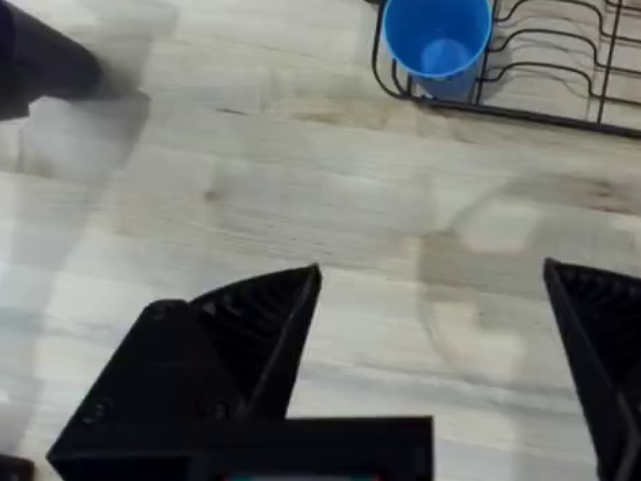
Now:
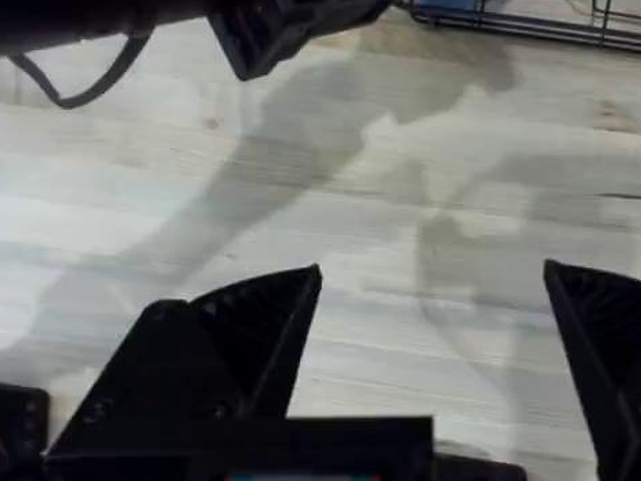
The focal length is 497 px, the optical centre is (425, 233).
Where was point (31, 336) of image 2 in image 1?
[19, 403]
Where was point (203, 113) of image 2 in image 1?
[201, 185]
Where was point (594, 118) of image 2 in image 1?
[590, 199]
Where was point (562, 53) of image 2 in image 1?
[559, 134]
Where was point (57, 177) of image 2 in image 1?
[54, 244]
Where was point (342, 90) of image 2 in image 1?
[340, 165]
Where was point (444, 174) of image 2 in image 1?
[440, 251]
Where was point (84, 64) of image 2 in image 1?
[87, 134]
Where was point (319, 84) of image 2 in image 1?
[318, 159]
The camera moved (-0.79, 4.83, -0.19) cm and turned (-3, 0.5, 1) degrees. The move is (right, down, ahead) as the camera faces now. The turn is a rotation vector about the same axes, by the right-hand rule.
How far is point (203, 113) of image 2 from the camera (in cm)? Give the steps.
Same point in image 1: (201, 185)
Lens distortion: small
Without the rotation = (201, 185) rotated by (3, -0.5, -1) degrees = (193, 162)
Parallax in y = 162 − 113 = 49 px
Pixels from centre = 162 − 233 = -71 px
Depth = (focal length × move down − pixels from centre × move ahead) ÷ parallax = (497 × 4.83 − (-71) × (-0.19)) ÷ 49 = (2400.51 − 13.49) ÷ 49 = 2387.02 ÷ 49 = 48.7 cm
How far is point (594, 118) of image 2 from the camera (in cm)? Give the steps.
Same point in image 1: (590, 199)
Lens distortion: small
Without the rotation = (590, 199) rotated by (3, -0.5, -1) degrees = (585, 170)
Parallax in y = 170 − 118 = 52 px
Pixels from centre = 170 − 233 = -63 px
Depth = (focal length × move down − pixels from centre × move ahead) ÷ parallax = (497 × 4.83 − (-63) × (-0.19)) ÷ 52 = (2400.51 − 11.97) ÷ 52 = 2388.54 ÷ 52 = 45.9 cm
